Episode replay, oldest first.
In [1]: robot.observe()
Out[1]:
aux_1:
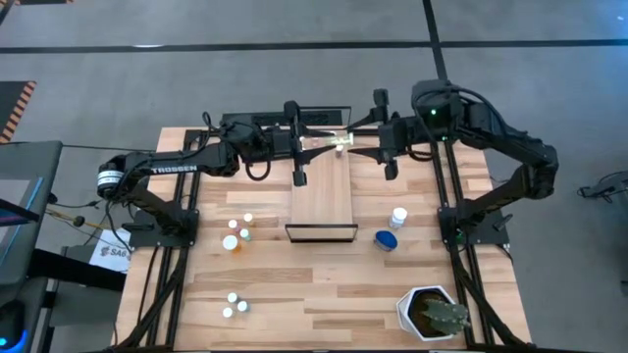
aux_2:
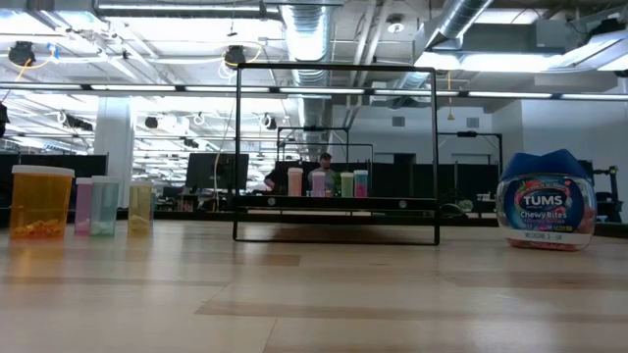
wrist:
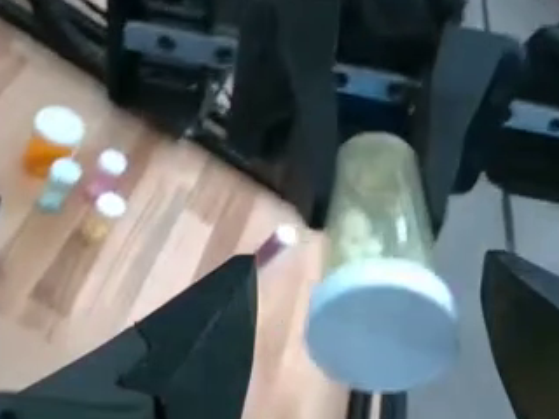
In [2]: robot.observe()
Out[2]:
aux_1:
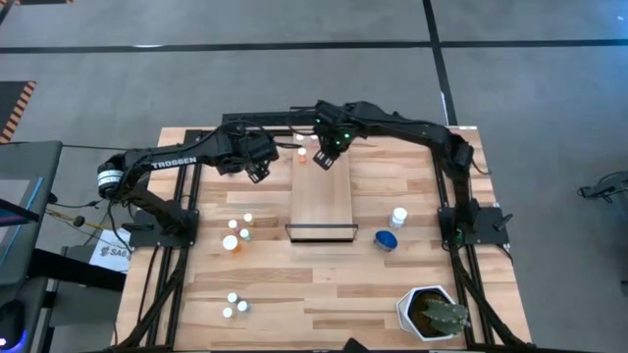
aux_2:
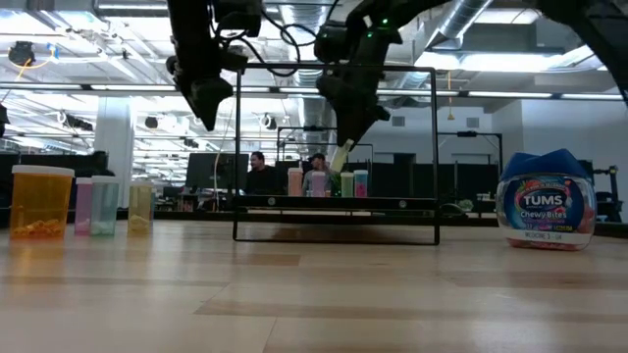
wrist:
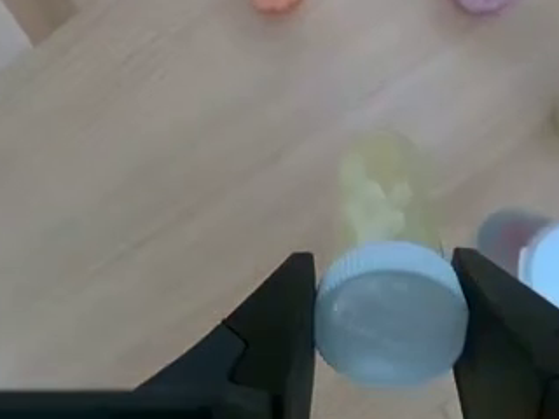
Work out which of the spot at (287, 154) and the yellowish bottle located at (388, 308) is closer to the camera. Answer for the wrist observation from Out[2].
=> The yellowish bottle located at (388, 308).
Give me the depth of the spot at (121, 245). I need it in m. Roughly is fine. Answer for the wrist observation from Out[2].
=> About 0.22 meters.
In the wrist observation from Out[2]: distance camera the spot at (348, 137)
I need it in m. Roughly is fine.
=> About 0.20 meters.
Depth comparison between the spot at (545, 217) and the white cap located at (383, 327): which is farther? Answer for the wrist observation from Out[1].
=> The spot at (545, 217).
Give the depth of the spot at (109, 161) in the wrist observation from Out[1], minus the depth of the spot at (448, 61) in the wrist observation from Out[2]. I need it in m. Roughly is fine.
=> 0.38 meters.
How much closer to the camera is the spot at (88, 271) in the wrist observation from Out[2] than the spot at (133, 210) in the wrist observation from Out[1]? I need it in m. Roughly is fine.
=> 0.42 meters.
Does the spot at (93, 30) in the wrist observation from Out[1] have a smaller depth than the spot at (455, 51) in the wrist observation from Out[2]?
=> Nope.
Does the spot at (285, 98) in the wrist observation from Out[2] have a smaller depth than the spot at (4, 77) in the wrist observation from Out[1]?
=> Yep.
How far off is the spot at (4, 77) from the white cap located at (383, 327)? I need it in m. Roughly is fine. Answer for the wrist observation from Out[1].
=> About 0.65 meters.
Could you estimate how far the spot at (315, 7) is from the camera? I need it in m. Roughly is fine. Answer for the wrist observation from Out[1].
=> About 0.18 meters.
